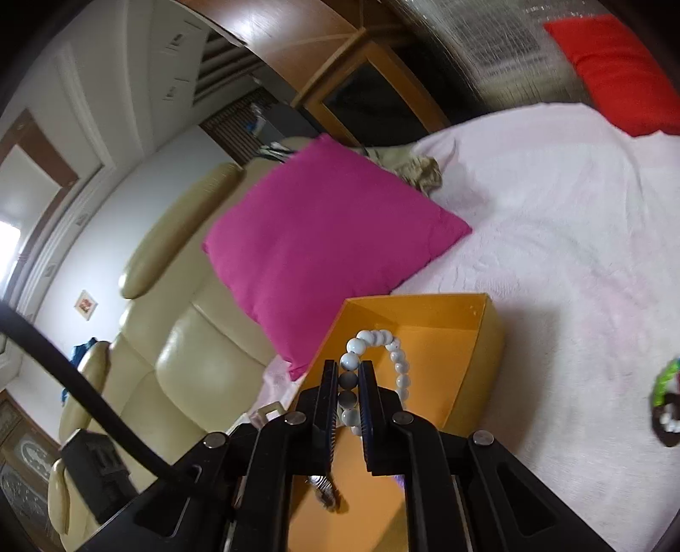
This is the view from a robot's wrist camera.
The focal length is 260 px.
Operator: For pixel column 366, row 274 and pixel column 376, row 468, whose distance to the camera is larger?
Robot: Pixel column 366, row 274, I'd say.
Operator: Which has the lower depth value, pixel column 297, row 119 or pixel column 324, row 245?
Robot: Pretty sure it's pixel column 324, row 245.
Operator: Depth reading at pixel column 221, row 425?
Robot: I'd estimate 0.480 m.
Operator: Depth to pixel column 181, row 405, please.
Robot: Its depth is about 0.492 m.
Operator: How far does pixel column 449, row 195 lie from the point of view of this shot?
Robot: Roughly 0.451 m from the viewpoint.
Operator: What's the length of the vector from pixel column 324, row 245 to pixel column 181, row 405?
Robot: Somewhere around 0.500 m.
